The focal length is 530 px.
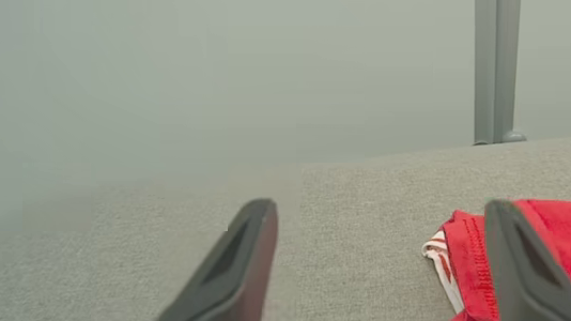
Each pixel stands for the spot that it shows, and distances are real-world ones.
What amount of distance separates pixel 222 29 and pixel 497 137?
46.1 cm

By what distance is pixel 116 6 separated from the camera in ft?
2.576

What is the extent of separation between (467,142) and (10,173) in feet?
2.438

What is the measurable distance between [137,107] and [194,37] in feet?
0.471

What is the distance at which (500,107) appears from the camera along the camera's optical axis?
80.2 cm

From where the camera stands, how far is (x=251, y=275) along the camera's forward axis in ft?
0.290

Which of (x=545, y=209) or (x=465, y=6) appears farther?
(x=465, y=6)

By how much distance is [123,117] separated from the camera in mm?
851

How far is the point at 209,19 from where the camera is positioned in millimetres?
780

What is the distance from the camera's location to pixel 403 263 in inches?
12.85

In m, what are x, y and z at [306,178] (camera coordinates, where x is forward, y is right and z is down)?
(0.472, 0.020, 0.016)

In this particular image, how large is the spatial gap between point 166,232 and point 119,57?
0.466 m

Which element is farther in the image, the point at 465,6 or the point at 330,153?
the point at 330,153

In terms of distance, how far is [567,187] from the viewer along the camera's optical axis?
0.379 m

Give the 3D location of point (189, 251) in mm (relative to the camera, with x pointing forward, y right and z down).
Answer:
(387, -67, 66)

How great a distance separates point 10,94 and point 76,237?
1.616ft

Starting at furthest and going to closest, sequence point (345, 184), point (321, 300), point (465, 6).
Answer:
point (465, 6), point (345, 184), point (321, 300)

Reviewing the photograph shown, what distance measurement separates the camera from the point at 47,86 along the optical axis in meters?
0.840

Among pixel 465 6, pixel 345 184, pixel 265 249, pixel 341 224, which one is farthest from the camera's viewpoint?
pixel 465 6

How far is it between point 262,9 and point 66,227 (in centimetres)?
43.0

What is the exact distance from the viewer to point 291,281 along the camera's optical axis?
1.089ft

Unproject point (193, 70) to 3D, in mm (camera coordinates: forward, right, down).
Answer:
(812, -133, -134)

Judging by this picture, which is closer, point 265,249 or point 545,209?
point 265,249
